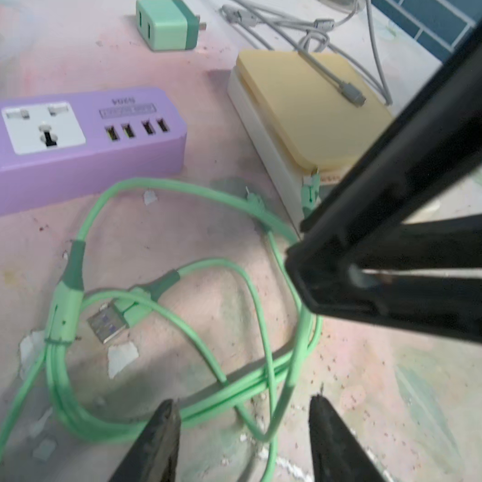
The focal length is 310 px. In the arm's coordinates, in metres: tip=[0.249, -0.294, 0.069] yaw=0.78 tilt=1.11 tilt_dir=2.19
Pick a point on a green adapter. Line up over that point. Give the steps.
Green adapter: at (169, 27)
Where the gripper would land: (205, 419)
Gap right in the image ≈ -0.055 m
Gap up in the image ≈ 0.275 m
Image right, in the arm's axes = (cos(yaw), sin(yaw)) = (cos(0.78), sin(0.78)) = (0.711, 0.703)
Image up, in the arm's axes = (-sin(yaw), cos(yaw)) = (-0.703, 0.711)
Move = gap right * image right + gap up * image up = -0.055 * (0.711, 0.703) + 0.275 * (-0.703, 0.711) = (-0.232, 0.157) m
Target = tip + move = (0.249, -0.294) + (-0.232, 0.157) = (0.017, -0.137) m
Distance to move = sqrt((-0.232)^2 + 0.157^2) = 0.280 m
Lined up to begin with (within 0.02 m)? 0.280 >= 0.02, so no
